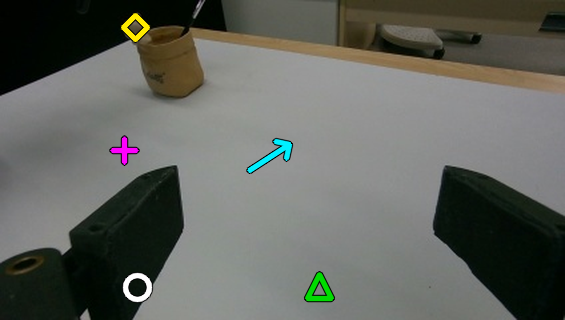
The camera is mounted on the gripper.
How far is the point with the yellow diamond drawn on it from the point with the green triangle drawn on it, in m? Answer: 0.371
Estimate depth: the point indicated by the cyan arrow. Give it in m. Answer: 0.312
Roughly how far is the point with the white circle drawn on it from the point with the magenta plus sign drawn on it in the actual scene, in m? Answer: 0.304
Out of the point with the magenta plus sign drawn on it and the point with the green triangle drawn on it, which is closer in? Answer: point with the green triangle drawn on it
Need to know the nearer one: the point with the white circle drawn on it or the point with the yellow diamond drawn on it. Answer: point with the white circle drawn on it
